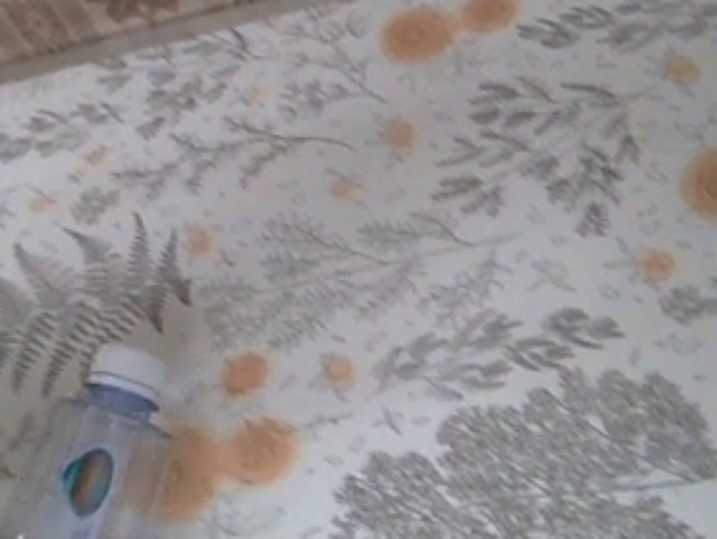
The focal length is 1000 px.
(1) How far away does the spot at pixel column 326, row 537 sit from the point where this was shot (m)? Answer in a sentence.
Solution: The depth of the spot at pixel column 326, row 537 is 0.428 meters.
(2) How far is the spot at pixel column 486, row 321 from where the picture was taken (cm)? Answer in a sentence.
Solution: Looking through the camera, the spot at pixel column 486, row 321 is about 45.8 centimeters away.
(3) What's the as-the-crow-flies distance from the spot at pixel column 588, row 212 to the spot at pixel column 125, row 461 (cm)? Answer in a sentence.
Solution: The spot at pixel column 125, row 461 lies at a distance from the spot at pixel column 588, row 212 of about 23.6 centimeters.
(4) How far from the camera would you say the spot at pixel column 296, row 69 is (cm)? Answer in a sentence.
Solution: Looking through the camera, the spot at pixel column 296, row 69 is about 55.7 centimeters away.
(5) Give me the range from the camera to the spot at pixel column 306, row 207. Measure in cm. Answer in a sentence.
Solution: From where the picture was taken, the spot at pixel column 306, row 207 is about 51.0 centimeters away.
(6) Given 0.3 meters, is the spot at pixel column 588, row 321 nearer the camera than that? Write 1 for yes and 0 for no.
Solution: 0
